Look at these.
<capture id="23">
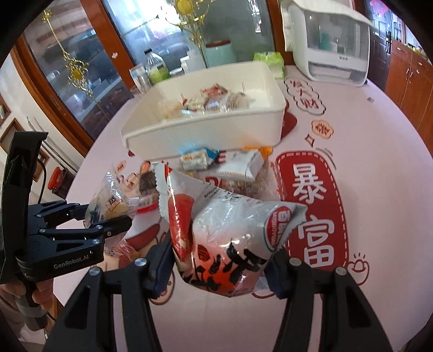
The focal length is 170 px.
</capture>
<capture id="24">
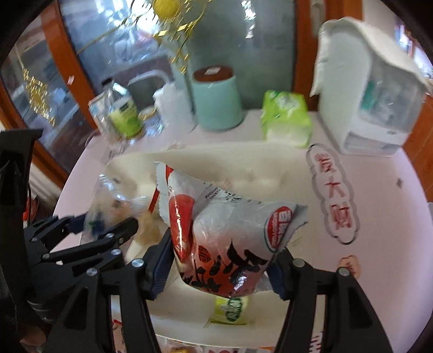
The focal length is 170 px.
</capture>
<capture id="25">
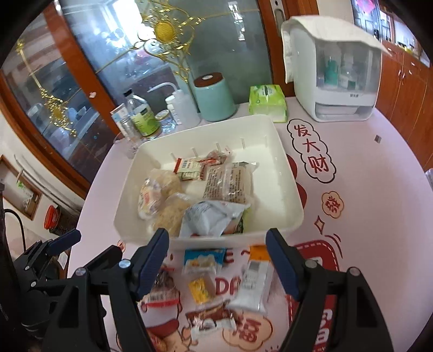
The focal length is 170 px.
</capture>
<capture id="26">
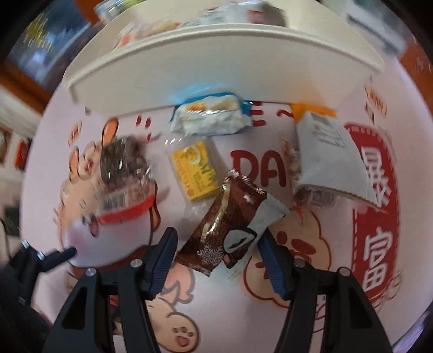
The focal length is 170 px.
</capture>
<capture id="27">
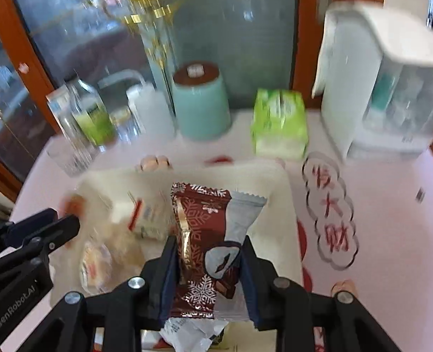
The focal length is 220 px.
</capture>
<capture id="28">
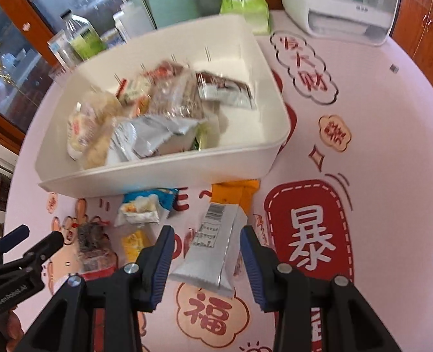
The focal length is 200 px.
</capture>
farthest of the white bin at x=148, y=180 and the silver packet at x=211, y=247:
white bin
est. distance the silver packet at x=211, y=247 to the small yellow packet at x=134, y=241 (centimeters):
10.4
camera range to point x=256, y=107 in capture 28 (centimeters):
25.2
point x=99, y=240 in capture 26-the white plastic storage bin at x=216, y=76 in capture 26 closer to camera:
white plastic storage bin at x=216, y=76 in capture 26
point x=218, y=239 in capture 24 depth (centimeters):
7.4
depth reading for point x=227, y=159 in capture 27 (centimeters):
41.1
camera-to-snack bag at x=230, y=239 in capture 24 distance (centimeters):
7.2
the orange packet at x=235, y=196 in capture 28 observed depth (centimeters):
20.6
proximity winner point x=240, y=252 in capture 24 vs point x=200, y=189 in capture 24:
point x=240, y=252 in capture 24
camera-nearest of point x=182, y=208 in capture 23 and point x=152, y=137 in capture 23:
point x=182, y=208 in capture 23
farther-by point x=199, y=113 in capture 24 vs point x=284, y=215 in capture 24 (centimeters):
28.8
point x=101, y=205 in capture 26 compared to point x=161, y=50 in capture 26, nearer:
point x=161, y=50 in capture 26
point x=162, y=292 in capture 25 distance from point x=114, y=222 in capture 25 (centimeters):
15.8
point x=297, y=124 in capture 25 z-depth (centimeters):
39.4
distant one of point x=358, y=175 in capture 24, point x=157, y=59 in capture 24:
point x=157, y=59 in capture 24
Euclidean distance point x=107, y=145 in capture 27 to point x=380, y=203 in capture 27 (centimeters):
59.7
